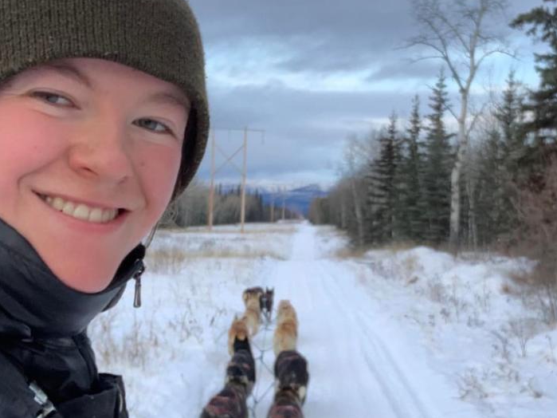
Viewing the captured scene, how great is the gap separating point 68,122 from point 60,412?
0.55m

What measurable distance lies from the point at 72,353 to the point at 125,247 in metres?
0.24

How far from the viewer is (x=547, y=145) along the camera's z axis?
1812 cm

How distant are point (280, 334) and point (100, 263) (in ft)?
27.0

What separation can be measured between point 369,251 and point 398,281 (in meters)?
16.0

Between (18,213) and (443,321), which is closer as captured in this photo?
(18,213)

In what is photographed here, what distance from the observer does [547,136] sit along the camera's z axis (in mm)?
18528

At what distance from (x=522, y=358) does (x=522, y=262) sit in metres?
5.95

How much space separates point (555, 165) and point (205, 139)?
12196 millimetres

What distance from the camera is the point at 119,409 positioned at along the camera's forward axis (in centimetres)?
141

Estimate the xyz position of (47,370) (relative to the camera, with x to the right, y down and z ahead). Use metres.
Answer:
(-0.43, 0.31, 1.20)

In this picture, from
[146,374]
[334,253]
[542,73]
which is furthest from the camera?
[334,253]

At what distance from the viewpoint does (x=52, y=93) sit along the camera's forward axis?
1.21m

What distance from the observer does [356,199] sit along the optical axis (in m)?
52.4

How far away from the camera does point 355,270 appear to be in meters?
24.4

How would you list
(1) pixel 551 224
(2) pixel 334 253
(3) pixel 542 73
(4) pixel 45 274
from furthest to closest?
(2) pixel 334 253 → (3) pixel 542 73 → (1) pixel 551 224 → (4) pixel 45 274

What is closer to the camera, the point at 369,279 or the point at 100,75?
the point at 100,75

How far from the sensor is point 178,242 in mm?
34391

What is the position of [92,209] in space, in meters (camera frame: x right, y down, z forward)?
(-0.35, 0.00, 1.20)

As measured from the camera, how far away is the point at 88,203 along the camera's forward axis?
119cm

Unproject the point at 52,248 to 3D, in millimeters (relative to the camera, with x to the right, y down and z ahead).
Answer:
(-414, 73, 1167)

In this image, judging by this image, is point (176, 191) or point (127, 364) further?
point (127, 364)

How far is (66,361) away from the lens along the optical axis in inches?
49.0
